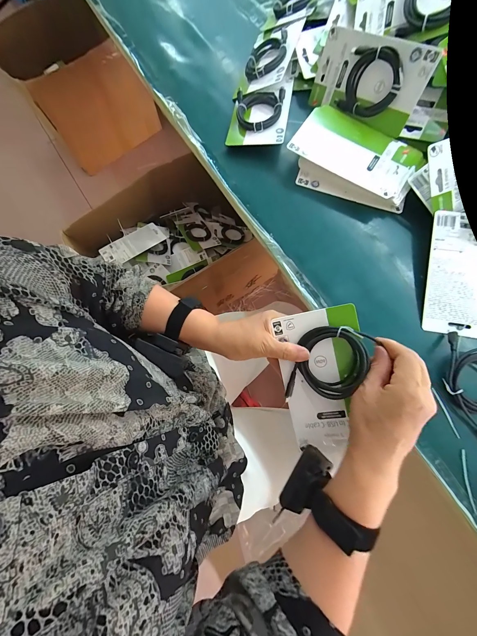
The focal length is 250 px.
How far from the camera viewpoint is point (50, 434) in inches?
6.22

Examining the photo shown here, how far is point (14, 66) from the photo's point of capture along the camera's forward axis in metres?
1.089

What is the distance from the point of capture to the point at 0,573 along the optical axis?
11.9 centimetres

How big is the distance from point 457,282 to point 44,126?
172.2cm

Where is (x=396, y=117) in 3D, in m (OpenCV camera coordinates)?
(0.247, -0.315, 0.396)

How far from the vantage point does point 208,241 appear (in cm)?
80.8

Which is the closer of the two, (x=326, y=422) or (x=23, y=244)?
(x=23, y=244)

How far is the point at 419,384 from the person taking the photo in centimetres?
23.2

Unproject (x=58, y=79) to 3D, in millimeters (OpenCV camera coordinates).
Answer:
(-699, -926, 979)

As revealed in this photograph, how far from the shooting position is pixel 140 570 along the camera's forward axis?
169 mm

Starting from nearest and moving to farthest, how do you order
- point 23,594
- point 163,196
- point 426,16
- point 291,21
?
1. point 23,594
2. point 426,16
3. point 291,21
4. point 163,196

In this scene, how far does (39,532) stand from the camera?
13.4 centimetres

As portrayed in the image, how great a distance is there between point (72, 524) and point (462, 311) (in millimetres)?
489

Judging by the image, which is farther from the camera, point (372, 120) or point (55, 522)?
point (372, 120)

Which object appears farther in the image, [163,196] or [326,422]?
[163,196]

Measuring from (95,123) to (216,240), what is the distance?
99.4 cm

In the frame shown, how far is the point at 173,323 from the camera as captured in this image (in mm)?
337

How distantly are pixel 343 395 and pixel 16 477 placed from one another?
28.1 centimetres

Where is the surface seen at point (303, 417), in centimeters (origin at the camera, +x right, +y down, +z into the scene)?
(8.4, 12.8, 32.5)

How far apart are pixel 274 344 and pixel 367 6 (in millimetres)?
549

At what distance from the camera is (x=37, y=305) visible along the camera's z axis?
201 mm

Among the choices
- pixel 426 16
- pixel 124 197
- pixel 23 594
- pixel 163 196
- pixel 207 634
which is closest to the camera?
pixel 23 594

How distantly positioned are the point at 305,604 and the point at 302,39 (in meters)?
0.797
